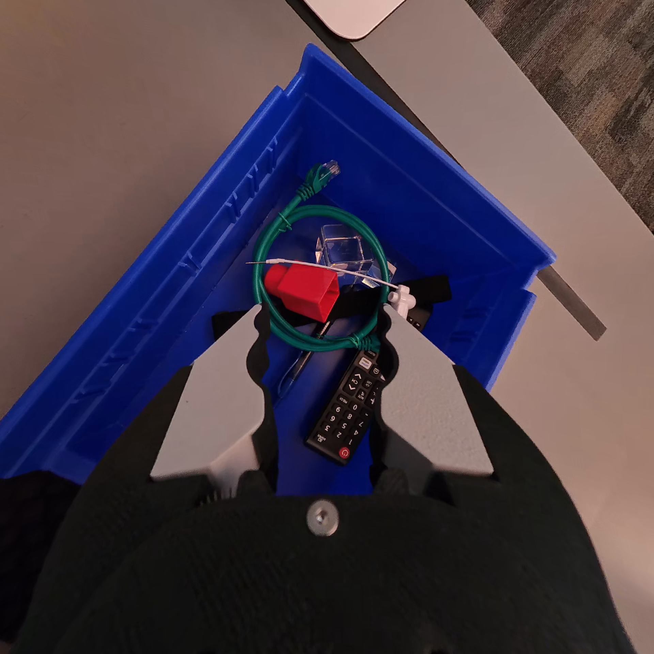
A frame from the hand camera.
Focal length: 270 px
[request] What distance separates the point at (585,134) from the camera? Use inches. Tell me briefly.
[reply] The point at (585,134) sits 52.2 inches from the camera.
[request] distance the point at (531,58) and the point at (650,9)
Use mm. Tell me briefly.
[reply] The Euclidean distance from the point at (531,58) to the point at (650,9) measures 948 millimeters.
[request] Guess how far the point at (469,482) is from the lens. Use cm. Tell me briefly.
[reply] In camera coordinates, the point at (469,482) has a depth of 5.9 centimeters.
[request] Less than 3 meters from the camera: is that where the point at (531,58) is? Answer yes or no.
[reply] Yes.
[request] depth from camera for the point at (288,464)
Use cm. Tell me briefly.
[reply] From the viewpoint of this photo, the point at (288,464) is 24.1 centimeters away.
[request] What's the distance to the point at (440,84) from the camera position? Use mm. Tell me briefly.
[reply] The point at (440,84) sits 300 millimeters from the camera.
